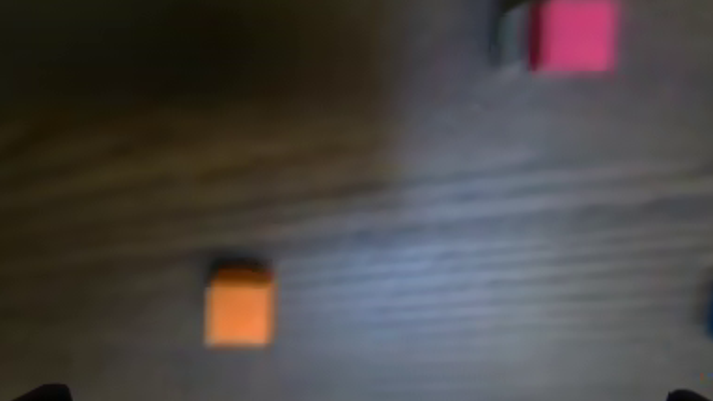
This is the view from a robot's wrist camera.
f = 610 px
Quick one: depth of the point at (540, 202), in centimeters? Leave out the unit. 28.2
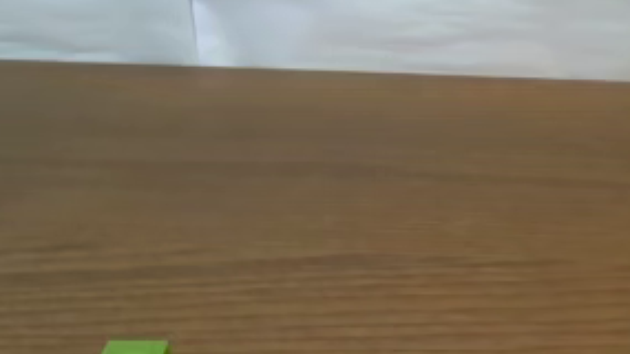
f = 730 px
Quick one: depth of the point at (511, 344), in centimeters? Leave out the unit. 34.0
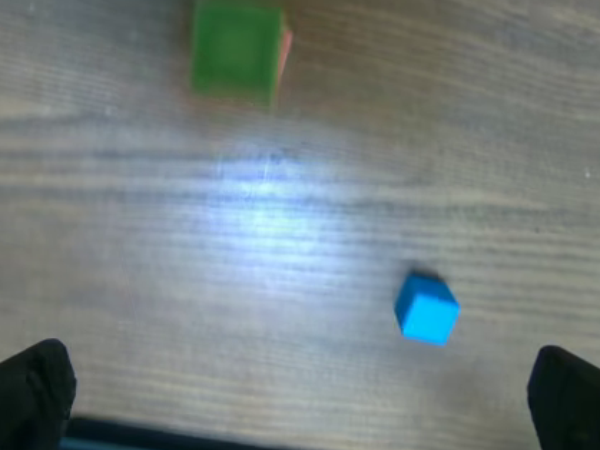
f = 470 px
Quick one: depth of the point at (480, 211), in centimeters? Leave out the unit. 26.6
